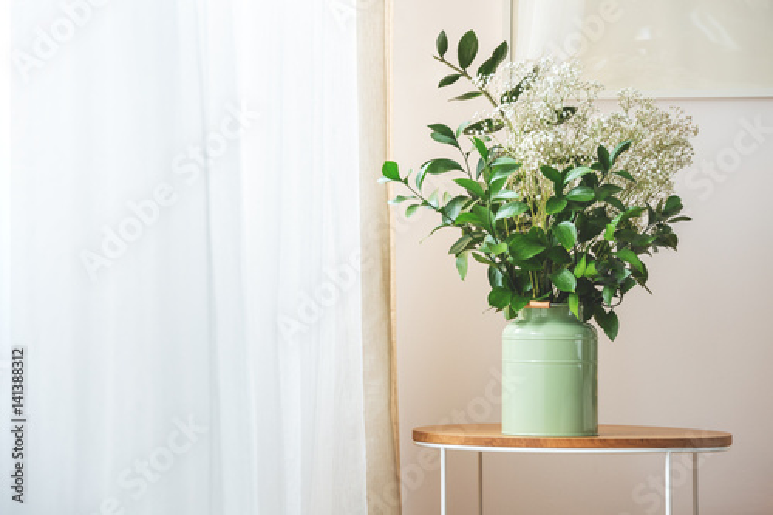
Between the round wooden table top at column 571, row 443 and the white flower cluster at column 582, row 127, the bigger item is the round wooden table top.
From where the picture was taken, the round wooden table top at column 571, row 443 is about 1.7 m away.
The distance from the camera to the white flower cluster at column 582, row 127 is 1.8 m.
